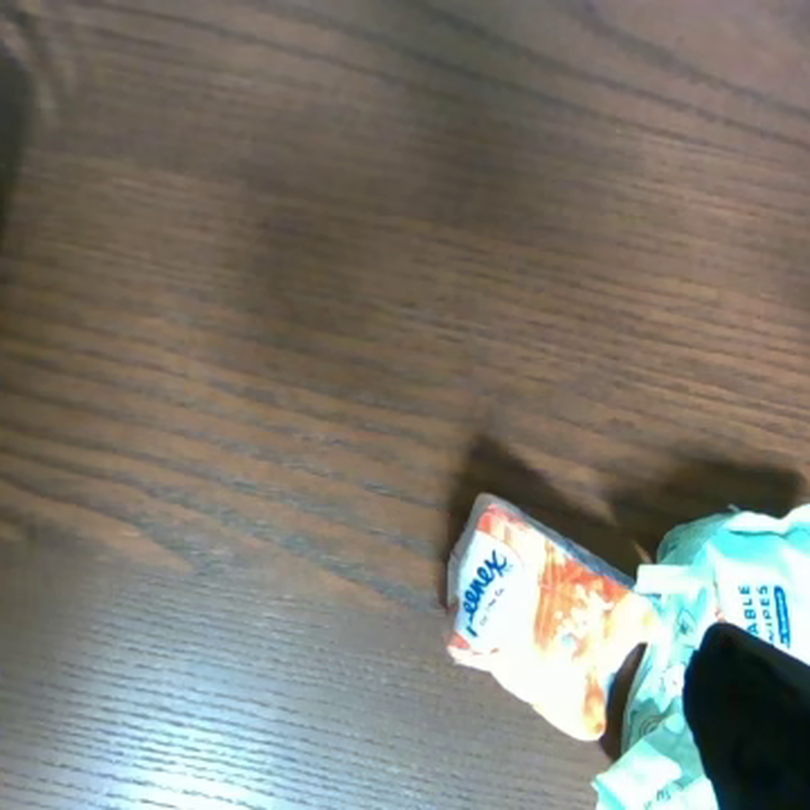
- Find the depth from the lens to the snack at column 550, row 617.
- 21.5 centimetres.
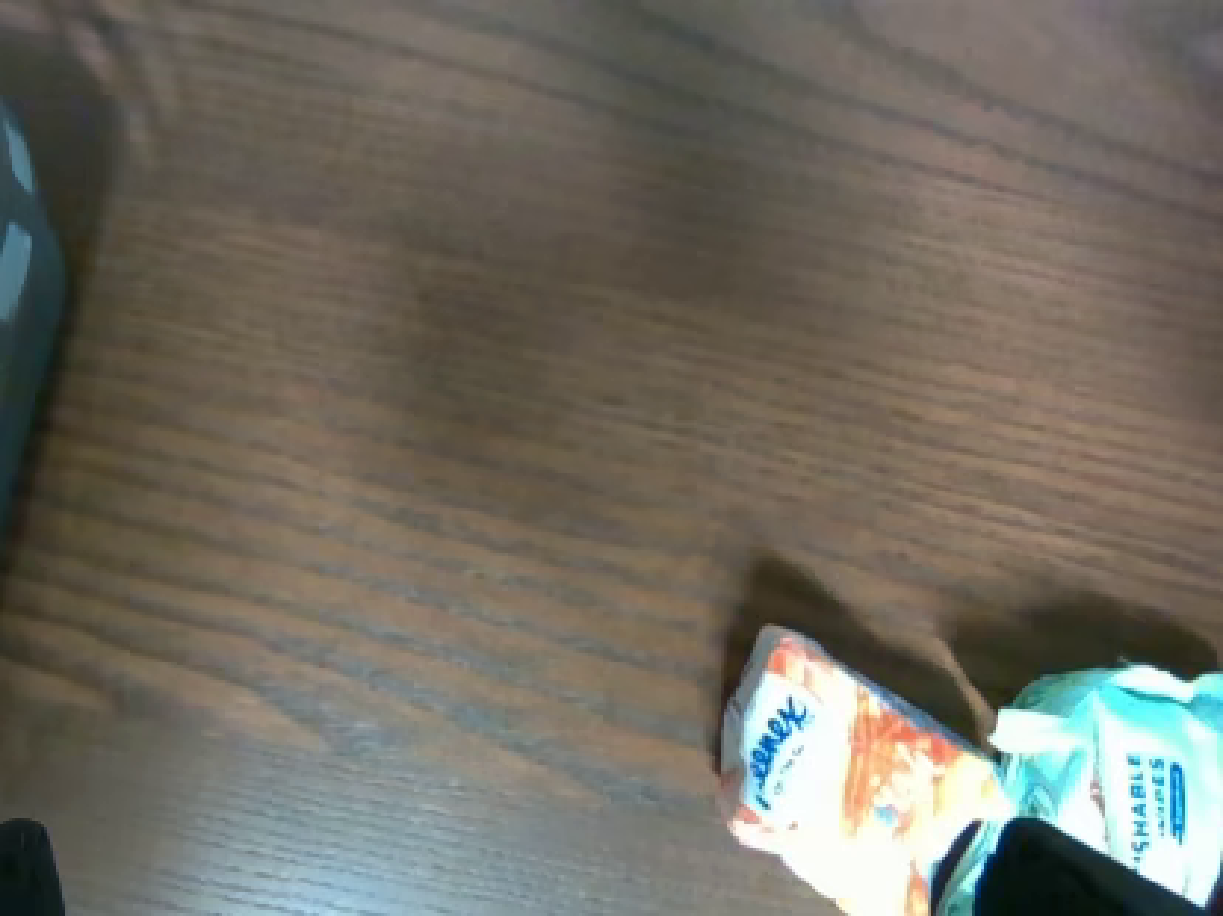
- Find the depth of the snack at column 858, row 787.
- 21.8 centimetres.
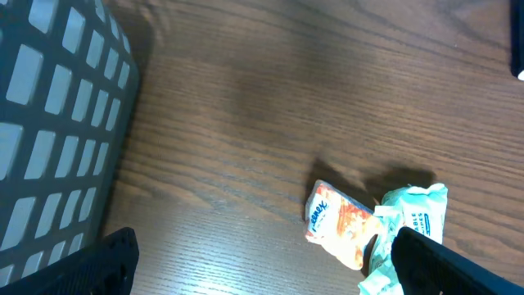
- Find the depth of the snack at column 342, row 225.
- 21.5 centimetres.
